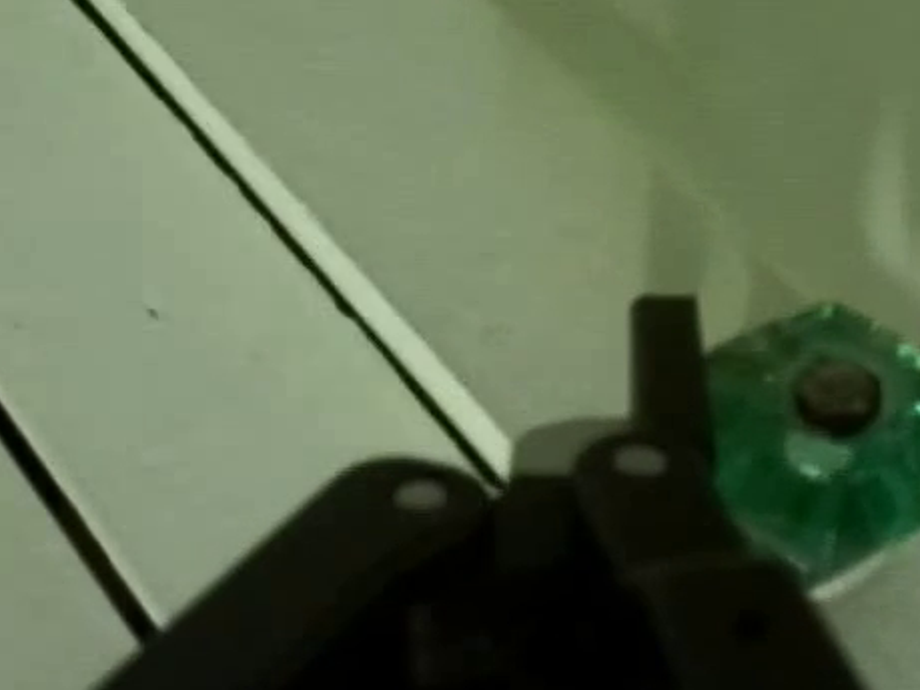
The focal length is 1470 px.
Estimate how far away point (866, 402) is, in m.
0.15
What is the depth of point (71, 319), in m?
0.22
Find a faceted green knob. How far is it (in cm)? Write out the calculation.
Location: (826, 468)
Edge pixels: (778, 319), (884, 551)
Size in pixels = √((884 - 778)² + (551 - 319)²) = 255 px
Physical size ≈ 2.7 cm
Distance from the camera = focal length · physical size / size in pixels = 1470 · 2.7 / 255 = 15.6 cm
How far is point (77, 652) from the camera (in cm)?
19.0
